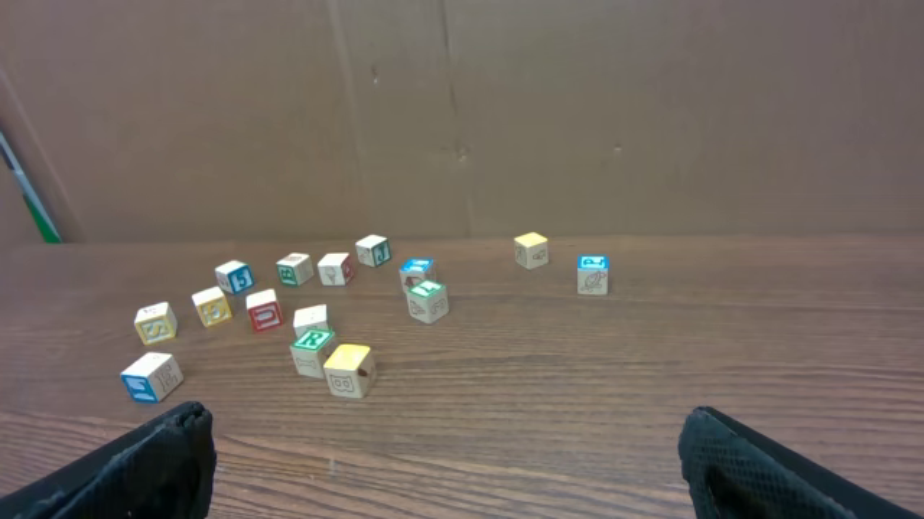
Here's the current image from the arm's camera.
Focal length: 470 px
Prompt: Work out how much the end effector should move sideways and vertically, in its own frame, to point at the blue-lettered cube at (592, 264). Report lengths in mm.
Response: 134 mm to the right, then 133 mm down

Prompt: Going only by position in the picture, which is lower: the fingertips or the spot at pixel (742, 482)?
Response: the spot at pixel (742, 482)

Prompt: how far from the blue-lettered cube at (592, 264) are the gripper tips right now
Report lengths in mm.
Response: 406 mm

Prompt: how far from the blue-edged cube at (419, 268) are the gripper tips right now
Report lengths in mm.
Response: 420 mm

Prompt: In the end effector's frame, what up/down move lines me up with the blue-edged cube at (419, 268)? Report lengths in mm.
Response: 153 mm down

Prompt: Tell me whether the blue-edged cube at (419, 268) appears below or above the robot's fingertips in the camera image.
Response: above

